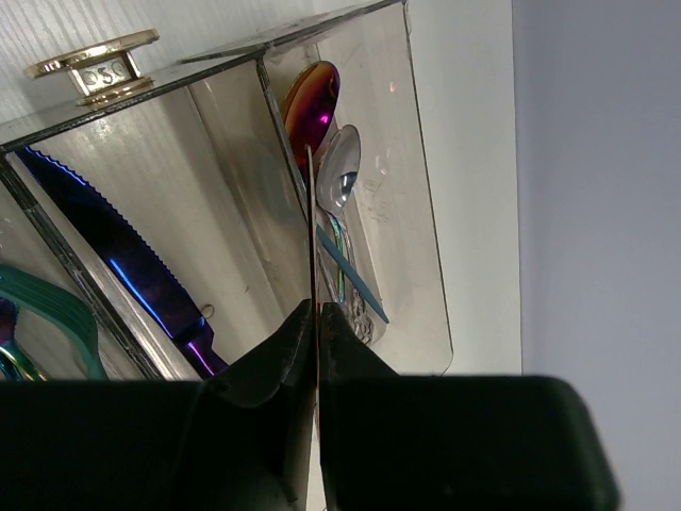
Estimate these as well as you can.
(1) What is the distance between the spot at pixel (67, 85) and the spot at pixel (138, 136), measured point to point in m?
Solution: Approximately 0.029 metres.
(2) distance from camera to the spot at pixel (546, 159) in m?
Solution: Approximately 0.413 metres.
(3) Estimate how far from the lens the spot at pixel (459, 306) is. Answer in m.
Solution: Approximately 0.404 metres.
(4) Compute the depth of the spot at pixel (67, 85) in camera coordinates. Answer in m.
Solution: Approximately 0.149 metres.
(5) Tell me the distance from the viewpoint to the spot at pixel (138, 136). Answer in m.
Solution: Approximately 0.170 metres.
(6) How far does the spot at pixel (275, 263) lie from the point of view of this shot in m?
Solution: Approximately 0.233 metres.
(7) What is the depth value of the spot at pixel (15, 284) in m?
Solution: Approximately 0.148 metres.
